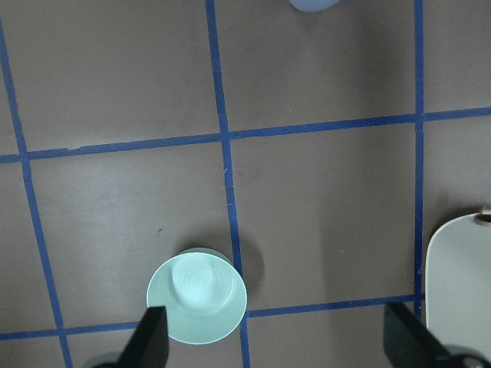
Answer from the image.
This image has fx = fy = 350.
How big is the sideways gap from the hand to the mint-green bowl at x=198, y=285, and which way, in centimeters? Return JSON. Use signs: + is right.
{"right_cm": -7.8}
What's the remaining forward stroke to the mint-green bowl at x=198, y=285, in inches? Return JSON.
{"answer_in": 11.8}
